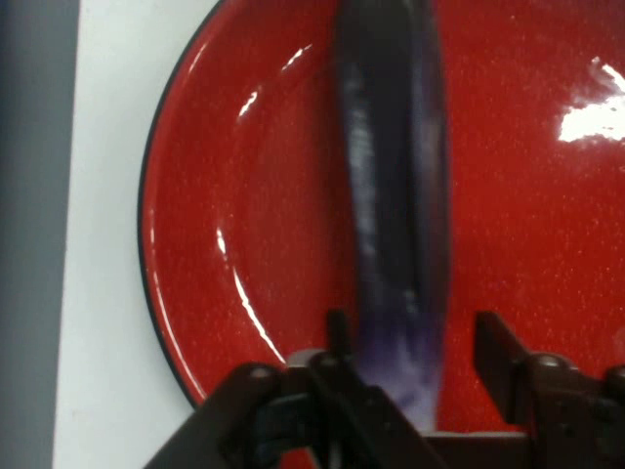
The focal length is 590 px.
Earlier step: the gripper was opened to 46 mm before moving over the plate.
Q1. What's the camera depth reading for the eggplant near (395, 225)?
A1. 8.8 inches

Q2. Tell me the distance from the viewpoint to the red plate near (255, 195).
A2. 10.0 inches

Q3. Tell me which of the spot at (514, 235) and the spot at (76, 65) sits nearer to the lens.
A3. The spot at (514, 235)

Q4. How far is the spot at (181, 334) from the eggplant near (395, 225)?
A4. 3.7 inches

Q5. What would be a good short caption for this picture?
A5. Gripper above a purple object on a red plate

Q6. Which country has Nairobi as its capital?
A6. Nairobi is the capital of Kenya.

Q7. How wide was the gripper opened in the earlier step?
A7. The gripper was opened to 46 mm.

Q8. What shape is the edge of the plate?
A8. The edge of the plate is curved, like part of a circle.

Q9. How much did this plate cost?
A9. Can't tell from the photo

